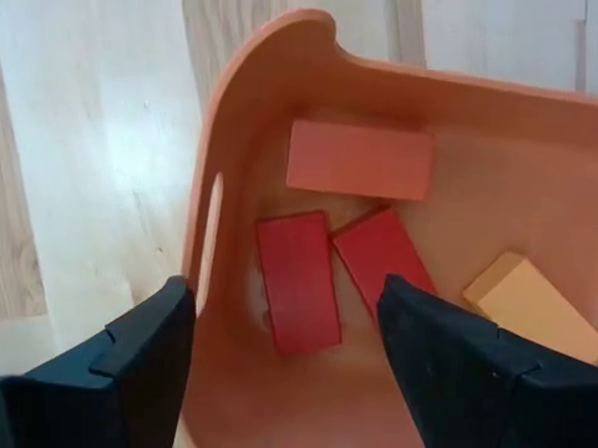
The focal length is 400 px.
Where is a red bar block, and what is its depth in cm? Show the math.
Location: (292, 237)
Edge pixels: (290, 217), (308, 352)
Span in pixels = sqrt((308 - 290)**2 + (352 - 217)**2) = 136 px
Actual span ~ 6.5 cm
Distance = focal length * actual span / span in pixels = 400 * 6.5 / 136 = 19.1 cm
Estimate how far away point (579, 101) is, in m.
0.137
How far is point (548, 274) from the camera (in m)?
0.195
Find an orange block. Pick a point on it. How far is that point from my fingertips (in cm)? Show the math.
Where the fingertips would meet: pixel (285, 298), depth ~ 11.0 cm
Orange block: pixel (359, 161), depth ~ 17.6 cm
Forward = object depth - fingertip depth = 17.6 - 11.0 = 6.6 cm
Right of the fingertips ~ 3.9 cm
Down from the fingertips ~ -4.8 cm
Distance = sqrt(forward**2 + right**2 + down**2) = sqrt(6.6**2 + 3.9**2 + (-4.8)**2) = 9.0 cm
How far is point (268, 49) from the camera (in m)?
0.114
